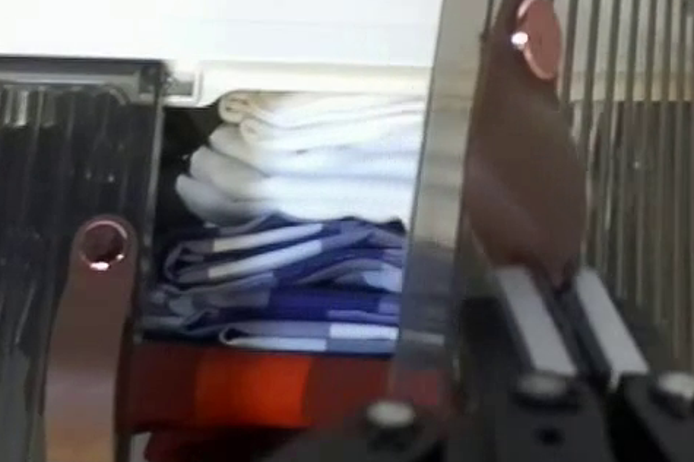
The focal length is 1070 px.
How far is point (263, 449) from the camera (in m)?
0.366
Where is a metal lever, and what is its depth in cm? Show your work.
Pixel: (100, 281)
Opposite edges: (44, 374), (120, 382)
Span in the image = √((120 - 44)² + (382 - 374)²) = 76 px
Actual span ≈ 2.1 cm
Depth = focal length × actual span / span in the image = 1070 × 2.1 / 76 = 29.6 cm
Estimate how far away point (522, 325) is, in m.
0.149
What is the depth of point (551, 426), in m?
0.121
